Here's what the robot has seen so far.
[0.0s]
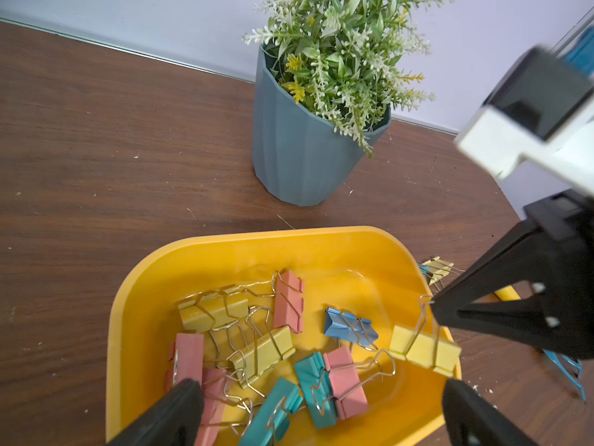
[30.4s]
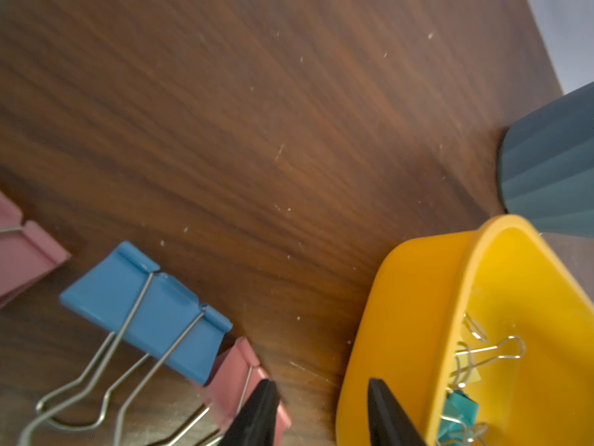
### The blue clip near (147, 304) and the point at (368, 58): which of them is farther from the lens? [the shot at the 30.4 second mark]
point at (368, 58)

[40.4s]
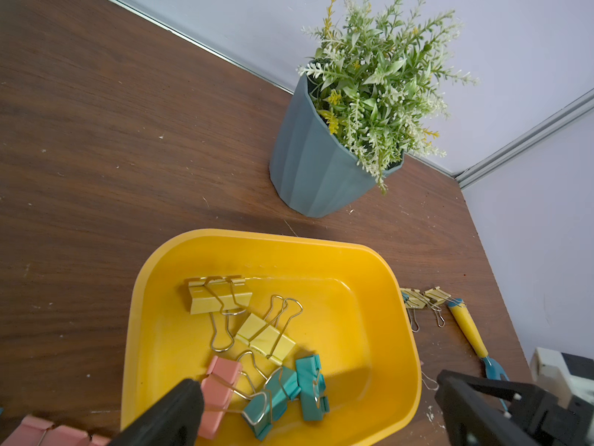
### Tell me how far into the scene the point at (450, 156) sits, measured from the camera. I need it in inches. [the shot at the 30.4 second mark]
7.9

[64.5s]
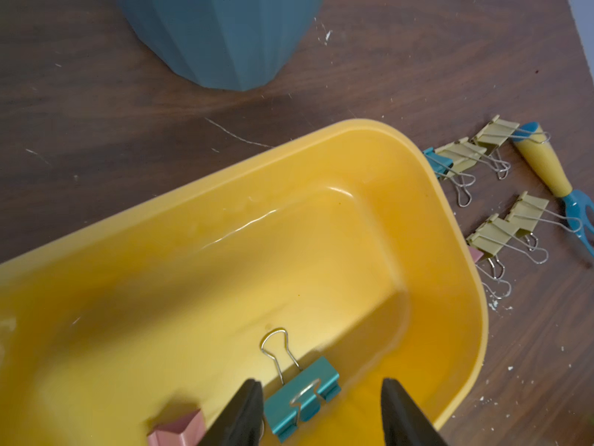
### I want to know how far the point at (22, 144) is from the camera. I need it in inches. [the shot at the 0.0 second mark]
9.9

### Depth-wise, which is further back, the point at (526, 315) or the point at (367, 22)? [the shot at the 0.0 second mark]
point at (367, 22)

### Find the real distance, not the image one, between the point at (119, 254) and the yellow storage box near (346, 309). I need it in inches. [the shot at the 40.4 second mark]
9.4

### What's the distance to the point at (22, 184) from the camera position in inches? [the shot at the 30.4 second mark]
3.6

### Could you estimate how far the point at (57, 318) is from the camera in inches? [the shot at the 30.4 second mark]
3.6

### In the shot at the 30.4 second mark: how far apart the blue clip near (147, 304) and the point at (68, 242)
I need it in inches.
1.3

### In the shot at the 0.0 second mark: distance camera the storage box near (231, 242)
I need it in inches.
7.6

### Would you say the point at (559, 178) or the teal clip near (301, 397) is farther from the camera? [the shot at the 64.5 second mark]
point at (559, 178)

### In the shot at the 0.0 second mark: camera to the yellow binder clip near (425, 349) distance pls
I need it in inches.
6.9

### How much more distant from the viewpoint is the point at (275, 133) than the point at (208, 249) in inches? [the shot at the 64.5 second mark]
1.1

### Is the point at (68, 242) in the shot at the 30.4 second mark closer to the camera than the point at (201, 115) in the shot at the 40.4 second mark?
yes

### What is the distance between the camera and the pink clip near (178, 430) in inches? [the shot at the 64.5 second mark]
5.4

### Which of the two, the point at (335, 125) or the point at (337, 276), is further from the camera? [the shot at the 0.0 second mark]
point at (337, 276)

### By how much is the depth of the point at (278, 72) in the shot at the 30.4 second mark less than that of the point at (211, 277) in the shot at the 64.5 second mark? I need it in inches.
1.1

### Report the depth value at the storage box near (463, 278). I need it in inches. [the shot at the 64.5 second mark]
6.1

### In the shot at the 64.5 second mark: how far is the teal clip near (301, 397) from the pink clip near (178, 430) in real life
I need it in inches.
2.8

